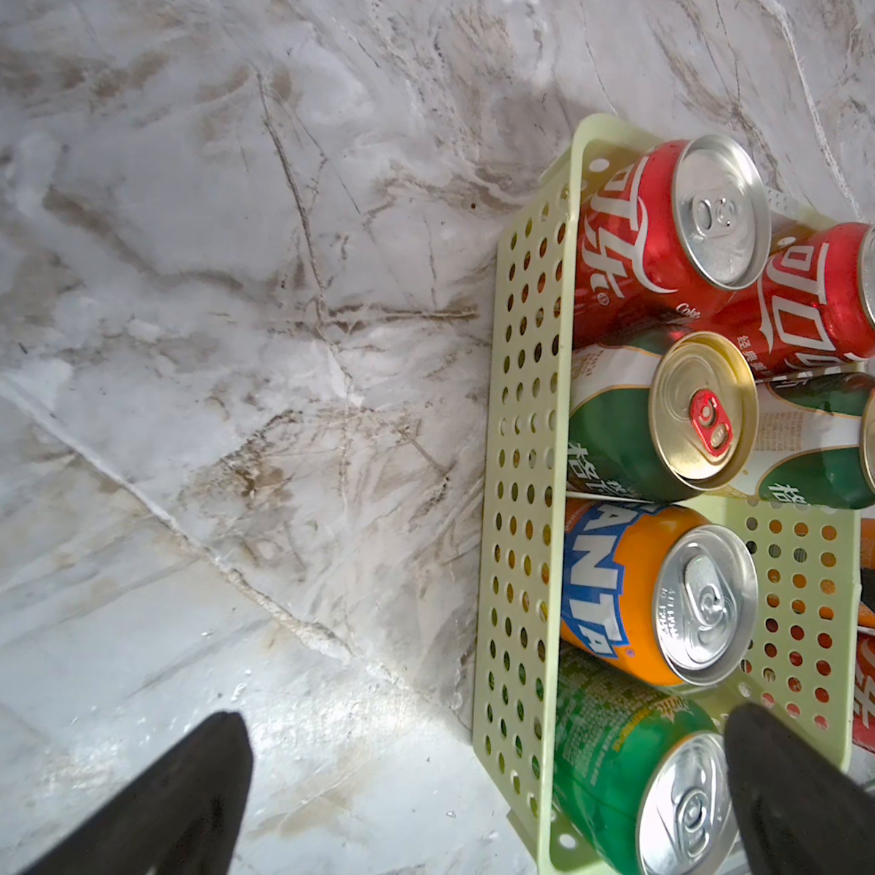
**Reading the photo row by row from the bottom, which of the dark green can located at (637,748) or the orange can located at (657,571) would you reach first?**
The dark green can.

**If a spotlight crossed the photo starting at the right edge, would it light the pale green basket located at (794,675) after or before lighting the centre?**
Before.

